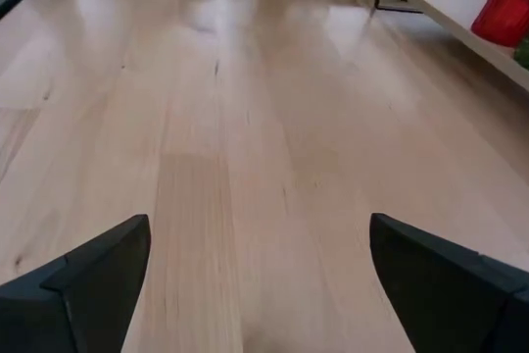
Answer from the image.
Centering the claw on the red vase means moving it 26 centimeters to the right and 9 centimeters up.
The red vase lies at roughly 32 centimeters from the camera.
